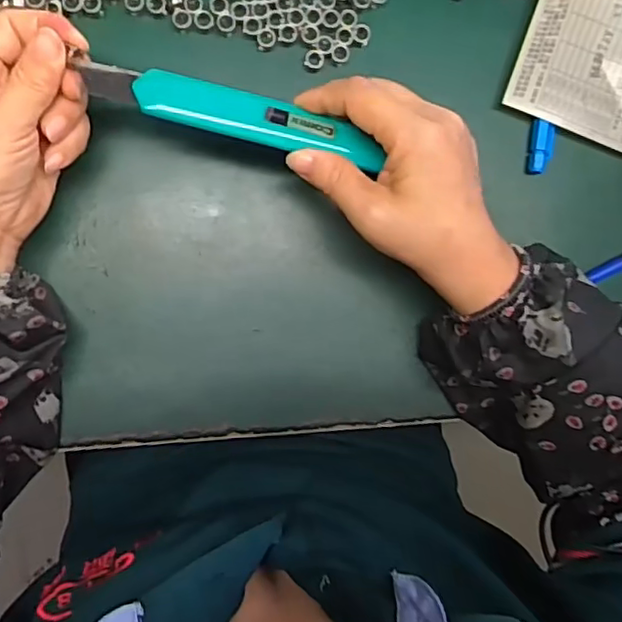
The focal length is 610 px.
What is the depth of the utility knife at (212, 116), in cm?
29.6
